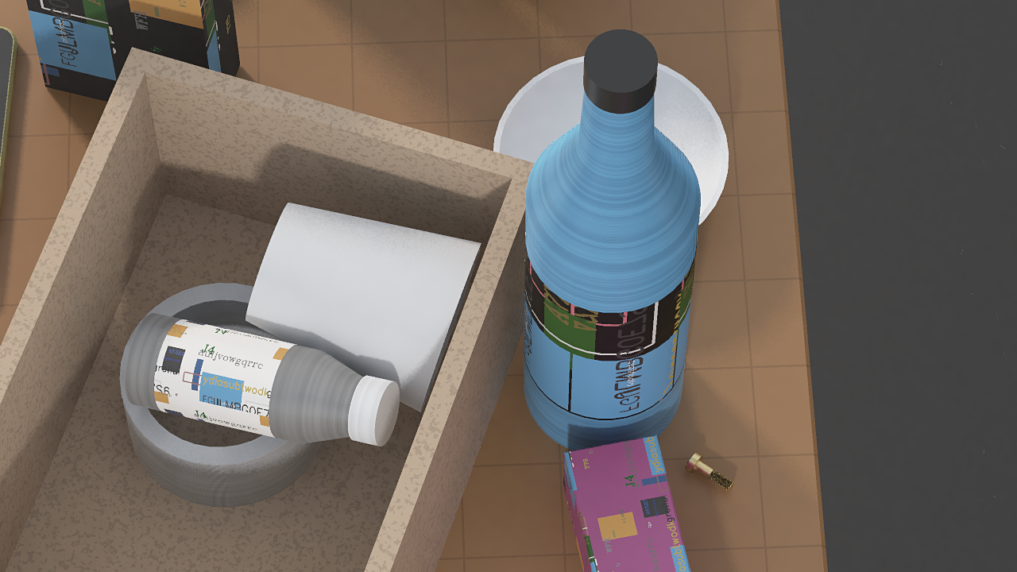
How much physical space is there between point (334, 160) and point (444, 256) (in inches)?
3.32

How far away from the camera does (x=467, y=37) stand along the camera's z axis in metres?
1.829

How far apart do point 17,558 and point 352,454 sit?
6.45 inches

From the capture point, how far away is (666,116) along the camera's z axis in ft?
5.896

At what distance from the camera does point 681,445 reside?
1.725 metres

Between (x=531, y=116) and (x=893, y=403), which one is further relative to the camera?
(x=893, y=403)

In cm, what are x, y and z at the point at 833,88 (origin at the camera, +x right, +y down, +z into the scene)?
(25.6, -15.6, 286.5)

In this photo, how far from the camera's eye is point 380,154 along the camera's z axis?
1676 millimetres

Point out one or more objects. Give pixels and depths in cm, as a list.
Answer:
- bolt (707, 471): 171.1 cm

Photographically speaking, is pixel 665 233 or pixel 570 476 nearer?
pixel 665 233

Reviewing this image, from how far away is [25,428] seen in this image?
1.655 metres

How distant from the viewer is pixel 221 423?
165.0 cm

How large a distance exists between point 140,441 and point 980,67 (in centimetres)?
132.9

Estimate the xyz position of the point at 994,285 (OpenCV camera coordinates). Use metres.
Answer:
(0.372, 0.000, 2.785)

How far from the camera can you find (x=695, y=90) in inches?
70.31

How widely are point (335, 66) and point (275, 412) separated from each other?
0.254m

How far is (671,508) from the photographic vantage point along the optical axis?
166.8 cm

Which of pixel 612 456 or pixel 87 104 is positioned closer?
pixel 612 456
